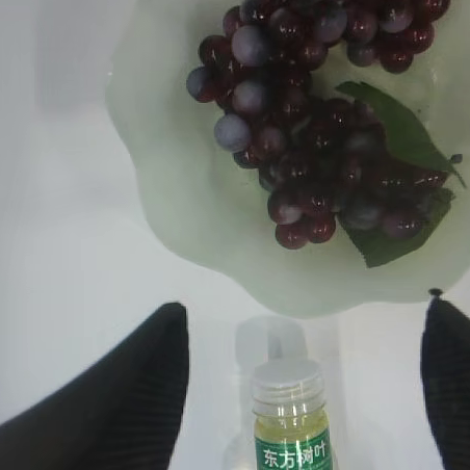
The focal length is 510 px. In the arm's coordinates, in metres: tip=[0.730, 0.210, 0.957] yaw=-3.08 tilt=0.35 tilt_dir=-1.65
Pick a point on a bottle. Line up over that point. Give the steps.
Bottle: pixel (292, 441)
Where the gripper would land: (286, 256)
Error right in the picture ≈ 0.003 m
Error up in the picture ≈ -0.090 m
Picture right, in the arm's axes = (cos(yaw), sin(yaw)) = (cos(-3.08), sin(-3.08)) = (-0.998, -0.062)
Picture up, in the arm's axes = (-sin(yaw), cos(yaw)) = (0.062, -0.998)
Move = error right × picture right + error up × picture up = 0.003 × (-0.998, -0.062) + (-0.090) × (0.062, -0.998) = (-0.009, 0.090) m
Target = tip + move = (0.730, 0.210) + (-0.009, 0.090) = (0.721, 0.300) m
Distance to move = √((-0.009)² + 0.090²) = 0.090 m
Lined up before moving (within 0.02 m)? 0.090 ≥ 0.02, so no
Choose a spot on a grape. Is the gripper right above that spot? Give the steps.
Grape: pixel (232, 131)
Where the gripper would land: (286, 256)
Error right in the picture ≈ -0.027 m
Error up in the picture ≈ 0.064 m
Picture right, in the arm's axes = (cos(yaw), sin(yaw)) = (cos(-3.08), sin(-3.08)) = (-0.998, -0.062)
Picture up, in the arm's axes = (-sin(yaw), cos(yaw)) = (0.062, -0.998)
Move = error right × picture right + error up × picture up = -0.027 × (-0.998, -0.062) + 0.064 × (0.062, -0.998) = (0.031, -0.062) m
Target = tip + move = (0.730, 0.210) + (0.031, -0.062) = (0.761, 0.148) m
Distance to move = √(0.031² + (-0.062)²) = 0.069 m
Lined up (within 0.02 m)? 0.069 ≥ 0.02, so no
